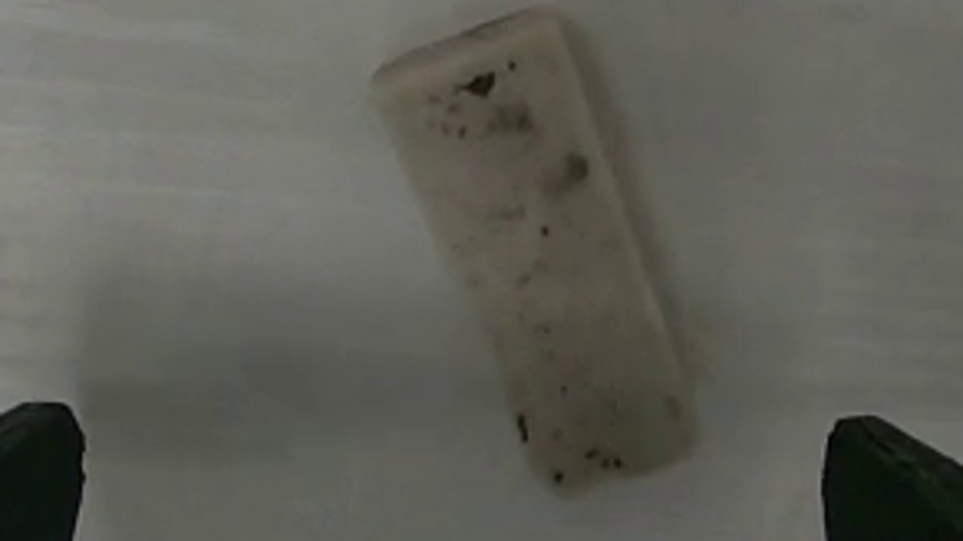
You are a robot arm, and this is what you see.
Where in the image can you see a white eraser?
[539, 255]

